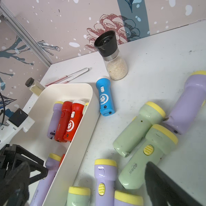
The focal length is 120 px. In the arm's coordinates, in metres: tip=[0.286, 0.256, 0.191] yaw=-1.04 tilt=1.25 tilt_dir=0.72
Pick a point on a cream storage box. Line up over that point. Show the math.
Cream storage box: at (80, 124)
Spot straight below the gripper: (135, 193)
Offset right in the image: about -0.075 m
Offset up in the image: about 0.115 m
Image right, in the arm's axes = (cos(yaw), sin(yaw)) = (cos(-1.04), sin(-1.04)) = (0.506, -0.862)
Image up, in the arm's axes = (-sin(yaw), cos(yaw)) = (0.862, 0.506)
Move = offset right * image right + offset up * image up = -0.075 * (0.506, -0.862) + 0.115 * (0.862, 0.506) = (0.061, 0.123) m
Target = tip + move = (0.286, 0.256) + (0.061, 0.123) = (0.347, 0.379) m
Distance to move = sqrt(0.061^2 + 0.123^2) = 0.137 m
Lined up already (within 0.02 m)? 0.137 >= 0.02, so no
